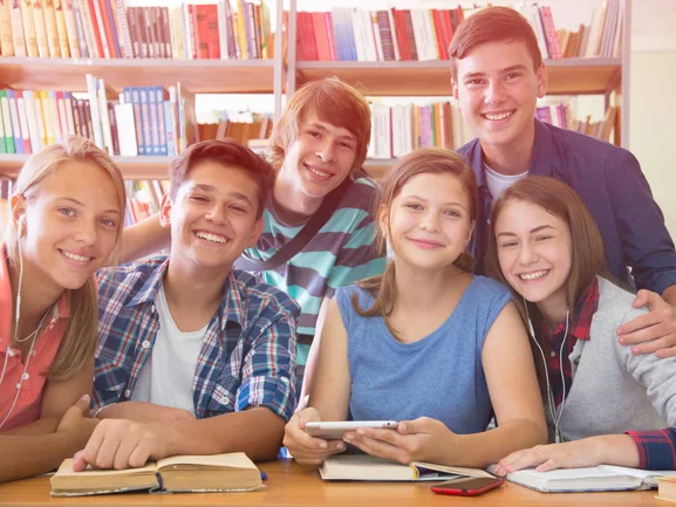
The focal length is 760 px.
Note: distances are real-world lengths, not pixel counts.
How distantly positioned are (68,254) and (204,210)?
340 millimetres

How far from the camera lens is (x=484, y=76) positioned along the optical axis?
206 cm

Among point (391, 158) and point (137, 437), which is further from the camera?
point (391, 158)

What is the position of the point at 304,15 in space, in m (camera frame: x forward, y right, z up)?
(3.49, -0.16, 1.09)

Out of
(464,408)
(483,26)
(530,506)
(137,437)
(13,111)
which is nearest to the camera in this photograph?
(530,506)

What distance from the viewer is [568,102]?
405 cm

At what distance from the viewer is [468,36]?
2052 millimetres

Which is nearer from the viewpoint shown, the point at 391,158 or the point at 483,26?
the point at 483,26

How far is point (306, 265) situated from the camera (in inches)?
84.6

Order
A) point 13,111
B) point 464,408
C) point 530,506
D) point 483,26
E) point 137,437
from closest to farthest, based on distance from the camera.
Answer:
point 530,506 < point 137,437 < point 464,408 < point 483,26 < point 13,111

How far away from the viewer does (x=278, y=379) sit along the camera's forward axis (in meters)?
1.53

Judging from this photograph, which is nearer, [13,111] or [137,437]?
[137,437]

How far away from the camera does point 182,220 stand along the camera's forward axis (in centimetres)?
172

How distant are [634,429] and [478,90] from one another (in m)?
0.97

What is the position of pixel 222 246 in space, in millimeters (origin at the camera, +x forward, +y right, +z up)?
(1691, -257, 16)

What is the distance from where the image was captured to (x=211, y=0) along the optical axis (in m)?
3.93

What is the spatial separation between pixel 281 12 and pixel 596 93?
1.54m

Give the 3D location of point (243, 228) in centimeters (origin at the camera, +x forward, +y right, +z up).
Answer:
(171, -21, 6)

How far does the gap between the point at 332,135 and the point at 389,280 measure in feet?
1.70

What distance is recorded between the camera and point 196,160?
1765mm

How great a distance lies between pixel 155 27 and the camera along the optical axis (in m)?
3.53

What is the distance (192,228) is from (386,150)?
200 cm

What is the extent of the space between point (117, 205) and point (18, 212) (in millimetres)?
193
